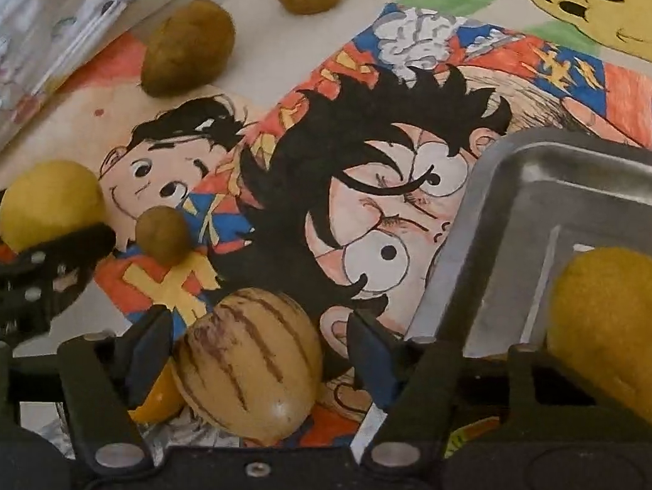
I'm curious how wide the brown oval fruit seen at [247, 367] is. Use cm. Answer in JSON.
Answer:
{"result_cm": 4.7}
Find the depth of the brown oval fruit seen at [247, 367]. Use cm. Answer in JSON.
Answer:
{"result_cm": 13.9}
